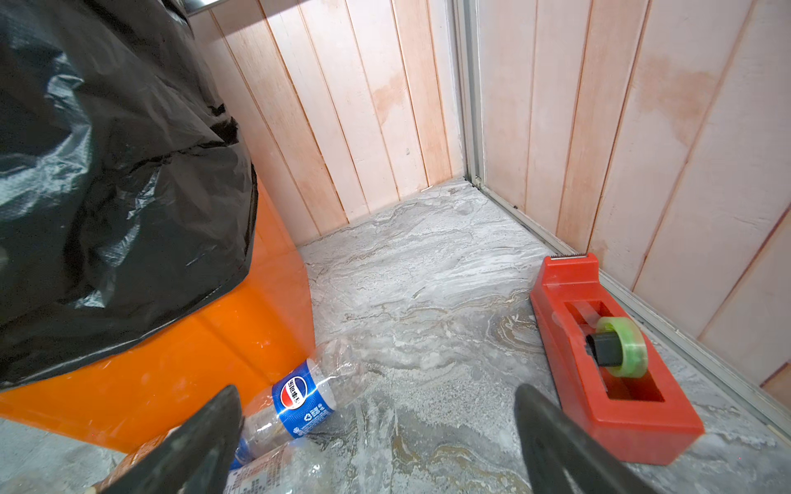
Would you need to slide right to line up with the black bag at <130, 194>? No
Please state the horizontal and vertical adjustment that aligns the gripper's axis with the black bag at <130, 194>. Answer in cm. Left: 14.6 centimetres, then up: 3.7 centimetres
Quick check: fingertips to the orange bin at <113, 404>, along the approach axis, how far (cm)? Roughly 10.5 centimetres
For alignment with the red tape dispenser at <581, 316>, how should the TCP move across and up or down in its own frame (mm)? Right: 183 millimetres, then down: 75 millimetres
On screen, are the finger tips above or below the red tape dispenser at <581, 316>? Below
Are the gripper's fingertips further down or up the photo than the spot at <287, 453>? Up
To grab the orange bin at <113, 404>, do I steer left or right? Left
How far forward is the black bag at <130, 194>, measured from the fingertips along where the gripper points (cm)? Roughly 10.1 centimetres
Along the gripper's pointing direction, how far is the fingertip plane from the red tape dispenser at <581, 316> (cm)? Roughly 12.4 centimetres
